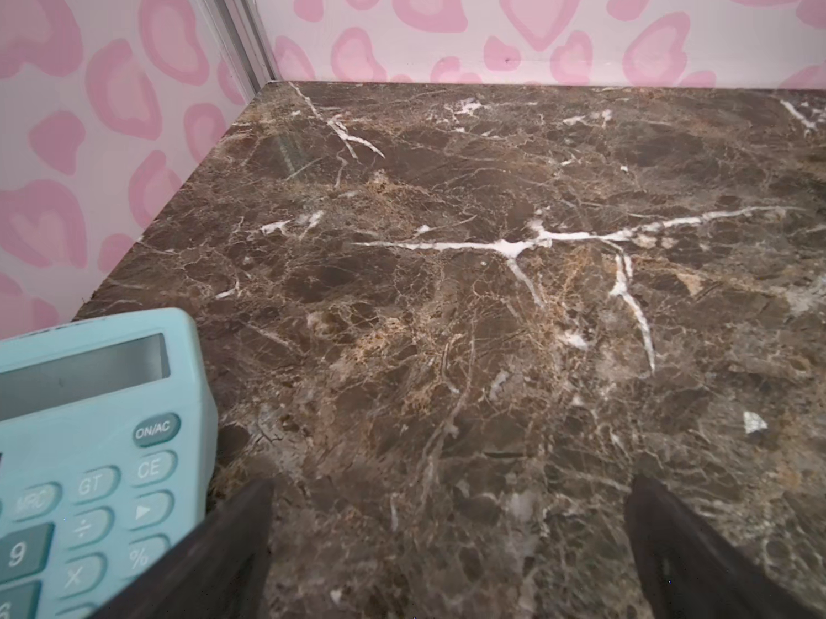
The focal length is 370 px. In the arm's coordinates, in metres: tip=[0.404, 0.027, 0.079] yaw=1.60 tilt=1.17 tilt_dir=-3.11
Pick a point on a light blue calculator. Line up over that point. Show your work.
Light blue calculator: pixel (76, 415)
Going straight down, the gripper lands at: (454, 541)
Error right in the image ≈ -0.149 m
Error up in the image ≈ 0.035 m
Image right, in the arm's axes = (cos(yaw), sin(yaw)) = (cos(1.60), sin(1.60)) = (-0.029, 1.000)
Image up, in the arm's axes = (-sin(yaw), cos(yaw)) = (-1.000, -0.029)
Move = error right · image right + error up · image up = -0.149 · (-0.029, 1.000) + 0.035 · (-1.000, -0.029) = (-0.031, -0.150) m
Target = tip + move = (0.404, 0.027) + (-0.031, -0.150) = (0.373, -0.123) m
Length of the move = √((-0.031)² + (-0.150)²) = 0.153 m
Lined up to begin with (within 0.02 m)? 0.153 ≥ 0.02, so no
